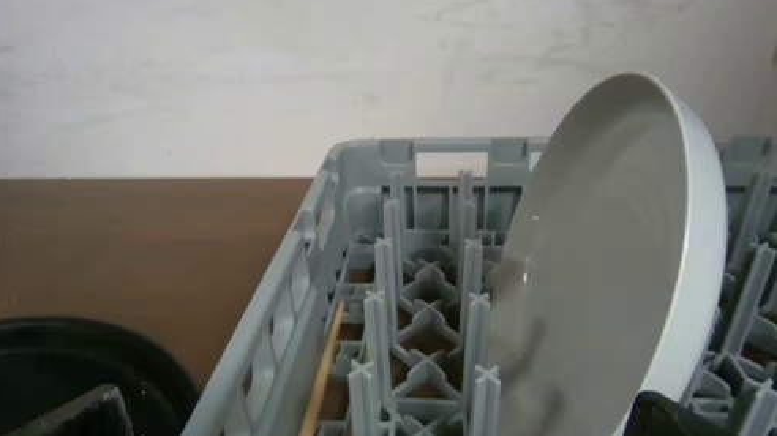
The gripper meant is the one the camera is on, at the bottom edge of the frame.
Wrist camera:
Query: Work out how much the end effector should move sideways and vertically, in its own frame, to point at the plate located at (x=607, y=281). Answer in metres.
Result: right: 0.107 m and down: 0.047 m
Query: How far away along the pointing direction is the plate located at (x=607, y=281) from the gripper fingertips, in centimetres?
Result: approx. 12.9 cm
